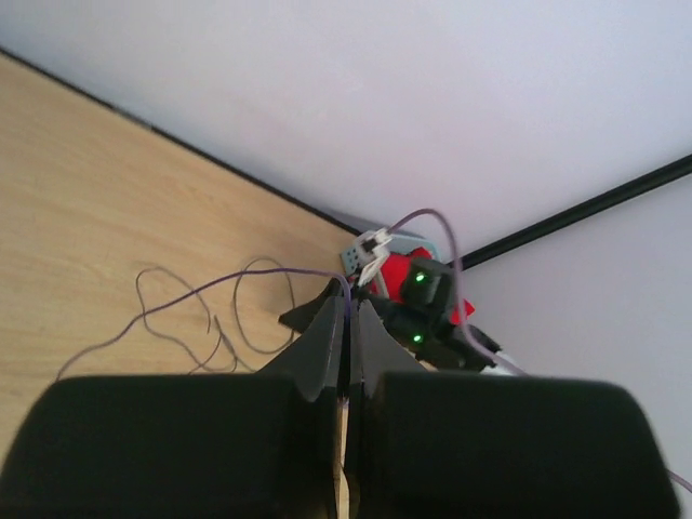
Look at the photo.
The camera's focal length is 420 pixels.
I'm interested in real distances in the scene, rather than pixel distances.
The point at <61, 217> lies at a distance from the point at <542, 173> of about 84 cm.
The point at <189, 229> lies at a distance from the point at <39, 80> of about 25 cm.
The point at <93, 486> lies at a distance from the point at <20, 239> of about 52 cm.
